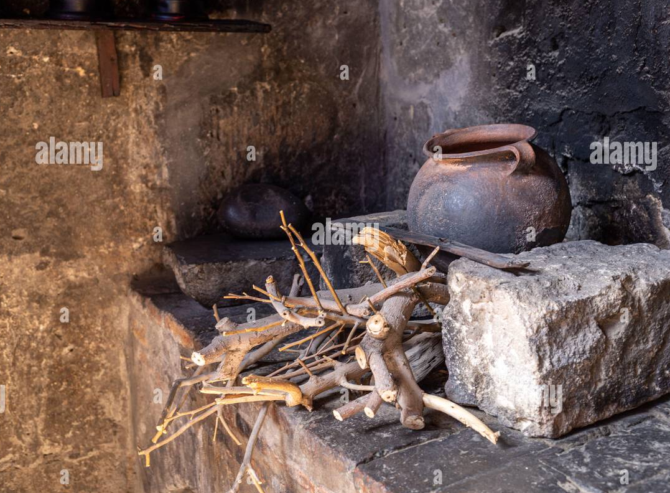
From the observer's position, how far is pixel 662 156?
266 centimetres

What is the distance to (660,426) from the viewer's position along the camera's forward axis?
2.11 m

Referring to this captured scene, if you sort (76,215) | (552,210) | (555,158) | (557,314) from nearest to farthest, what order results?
(557,314), (552,210), (555,158), (76,215)

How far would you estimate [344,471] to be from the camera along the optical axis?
2.00 metres

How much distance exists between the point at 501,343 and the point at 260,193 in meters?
1.83

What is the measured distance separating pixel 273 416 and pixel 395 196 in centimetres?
194

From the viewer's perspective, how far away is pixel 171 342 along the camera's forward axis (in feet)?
10.6

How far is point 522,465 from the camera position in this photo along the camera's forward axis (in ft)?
6.36

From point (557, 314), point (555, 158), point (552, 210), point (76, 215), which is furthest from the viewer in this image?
point (76, 215)

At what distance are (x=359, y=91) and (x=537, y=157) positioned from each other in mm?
1702

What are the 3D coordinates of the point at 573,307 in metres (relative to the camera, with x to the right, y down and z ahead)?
(0.62, 0.16, 2.04)

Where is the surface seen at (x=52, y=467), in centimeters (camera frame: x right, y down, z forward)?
(-136, 107, 383)

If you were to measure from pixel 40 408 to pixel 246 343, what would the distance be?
1.78 metres

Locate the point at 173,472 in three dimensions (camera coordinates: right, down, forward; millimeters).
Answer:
(-706, 991, 3461)

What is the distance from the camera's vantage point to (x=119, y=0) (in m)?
3.54

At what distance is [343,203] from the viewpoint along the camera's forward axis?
4.11 meters

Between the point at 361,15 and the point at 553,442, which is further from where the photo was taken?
the point at 361,15

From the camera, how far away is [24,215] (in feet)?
11.6

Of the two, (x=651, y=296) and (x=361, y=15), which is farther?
(x=361, y=15)

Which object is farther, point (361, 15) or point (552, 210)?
point (361, 15)

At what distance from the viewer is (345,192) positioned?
4.11 meters

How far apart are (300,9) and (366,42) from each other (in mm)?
390

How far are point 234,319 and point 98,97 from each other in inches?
49.0
